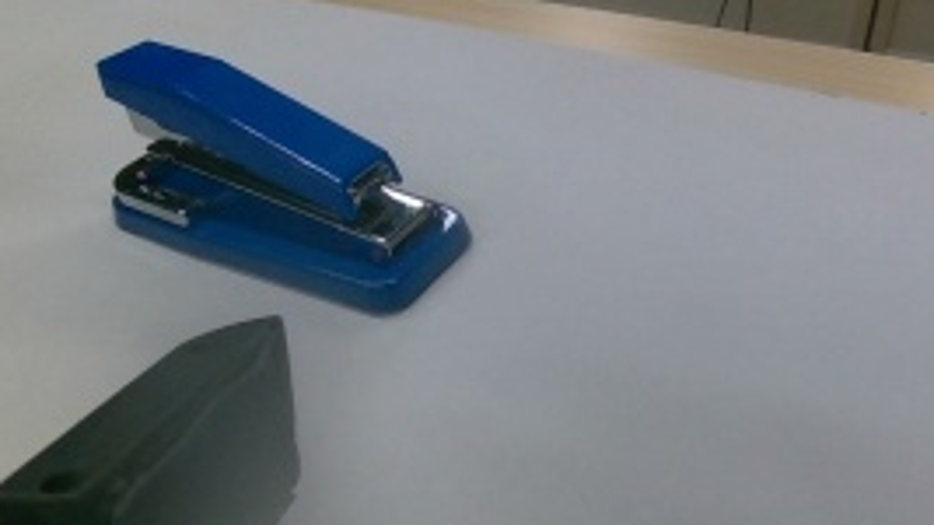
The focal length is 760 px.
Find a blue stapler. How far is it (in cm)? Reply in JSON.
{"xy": [260, 187], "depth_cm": 25.0}
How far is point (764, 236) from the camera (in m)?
0.259
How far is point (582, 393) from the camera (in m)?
0.208
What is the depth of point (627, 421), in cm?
20.0
